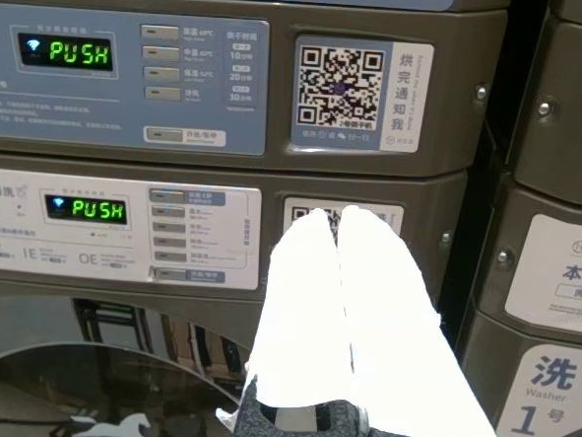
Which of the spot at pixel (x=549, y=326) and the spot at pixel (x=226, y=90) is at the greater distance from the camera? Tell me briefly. I think the spot at pixel (x=549, y=326).
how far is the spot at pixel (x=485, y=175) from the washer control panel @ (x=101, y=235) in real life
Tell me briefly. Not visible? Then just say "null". Around 34.5 centimetres.
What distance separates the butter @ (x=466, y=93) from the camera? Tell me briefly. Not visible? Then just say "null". null
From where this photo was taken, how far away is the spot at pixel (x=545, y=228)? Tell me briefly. About 51.8 centimetres.
